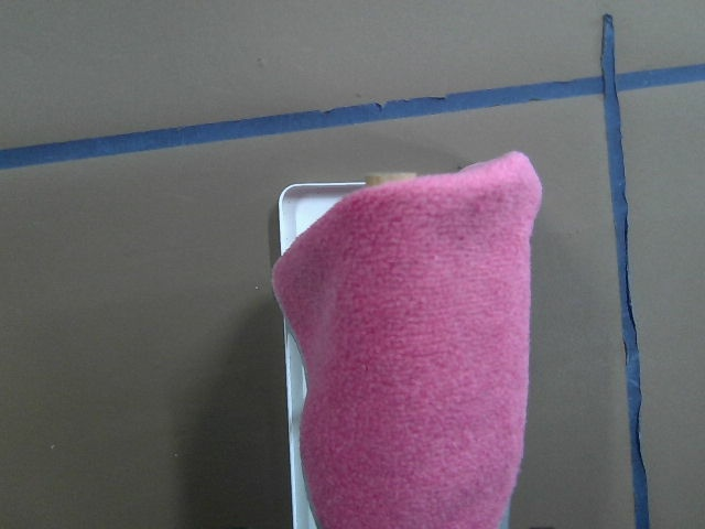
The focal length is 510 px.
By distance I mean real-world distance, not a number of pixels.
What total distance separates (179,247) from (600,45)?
10.31 inches

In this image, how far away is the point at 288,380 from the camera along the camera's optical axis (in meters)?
0.289

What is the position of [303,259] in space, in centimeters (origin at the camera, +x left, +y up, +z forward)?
(1.7, 0.3, 17.7)

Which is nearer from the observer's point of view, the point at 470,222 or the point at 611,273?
the point at 470,222

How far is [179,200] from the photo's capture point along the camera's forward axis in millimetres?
273

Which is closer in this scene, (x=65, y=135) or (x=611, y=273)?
(x=65, y=135)

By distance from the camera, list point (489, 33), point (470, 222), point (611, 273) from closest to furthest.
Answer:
point (470, 222), point (489, 33), point (611, 273)

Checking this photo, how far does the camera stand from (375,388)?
15.8 cm

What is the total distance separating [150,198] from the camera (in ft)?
0.889

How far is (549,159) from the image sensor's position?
294 millimetres

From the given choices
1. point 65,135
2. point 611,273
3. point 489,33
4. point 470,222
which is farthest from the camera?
point 611,273

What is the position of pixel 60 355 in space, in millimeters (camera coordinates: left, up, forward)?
(157, -47, 274)

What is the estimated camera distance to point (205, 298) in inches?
11.03

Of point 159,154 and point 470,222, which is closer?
point 470,222

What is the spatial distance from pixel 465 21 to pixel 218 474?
0.288 m

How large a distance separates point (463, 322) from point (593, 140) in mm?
194

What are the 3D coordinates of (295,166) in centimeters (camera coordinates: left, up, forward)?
(3.1, 5.5, 27.8)

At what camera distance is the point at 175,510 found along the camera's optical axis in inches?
11.44

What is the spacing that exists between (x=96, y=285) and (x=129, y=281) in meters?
0.017

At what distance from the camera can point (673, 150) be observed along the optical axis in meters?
0.303

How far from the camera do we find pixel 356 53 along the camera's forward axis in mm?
276

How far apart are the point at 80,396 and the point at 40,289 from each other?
0.202 feet
